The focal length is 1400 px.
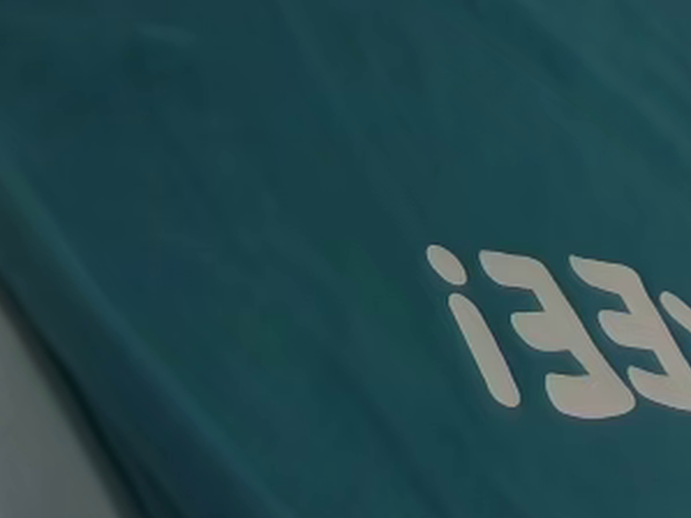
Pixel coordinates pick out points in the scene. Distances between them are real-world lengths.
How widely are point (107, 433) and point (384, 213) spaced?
128 millimetres

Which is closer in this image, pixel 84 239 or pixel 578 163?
pixel 84 239

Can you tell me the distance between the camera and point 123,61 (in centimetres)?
34.1

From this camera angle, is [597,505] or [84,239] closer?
[84,239]

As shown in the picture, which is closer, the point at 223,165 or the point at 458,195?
the point at 223,165

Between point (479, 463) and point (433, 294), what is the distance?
0.169 feet

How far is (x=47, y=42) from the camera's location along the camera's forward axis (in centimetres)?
32.8

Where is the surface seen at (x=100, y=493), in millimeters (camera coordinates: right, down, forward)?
(-45, 43, 254)

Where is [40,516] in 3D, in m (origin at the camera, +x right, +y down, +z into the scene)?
(-0.053, 0.045, 0.243)

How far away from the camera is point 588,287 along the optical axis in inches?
16.02

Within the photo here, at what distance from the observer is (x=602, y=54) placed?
0.527 metres

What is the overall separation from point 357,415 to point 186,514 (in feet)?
0.200

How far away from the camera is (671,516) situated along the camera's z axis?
14.05 inches

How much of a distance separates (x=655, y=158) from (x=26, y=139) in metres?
0.261

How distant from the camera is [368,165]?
379mm

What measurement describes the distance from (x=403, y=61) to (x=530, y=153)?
49 millimetres

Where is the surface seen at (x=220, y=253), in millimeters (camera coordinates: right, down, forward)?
(-28, -1, 316)

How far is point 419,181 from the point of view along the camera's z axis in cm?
38.9

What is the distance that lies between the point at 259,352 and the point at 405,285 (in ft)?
0.206

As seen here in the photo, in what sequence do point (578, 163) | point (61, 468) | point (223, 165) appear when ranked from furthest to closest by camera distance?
1. point (578, 163)
2. point (223, 165)
3. point (61, 468)

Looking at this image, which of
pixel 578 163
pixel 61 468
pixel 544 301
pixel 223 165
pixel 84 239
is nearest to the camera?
pixel 61 468

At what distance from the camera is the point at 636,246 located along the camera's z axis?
1.452 feet

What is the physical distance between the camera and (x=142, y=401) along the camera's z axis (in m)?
0.268
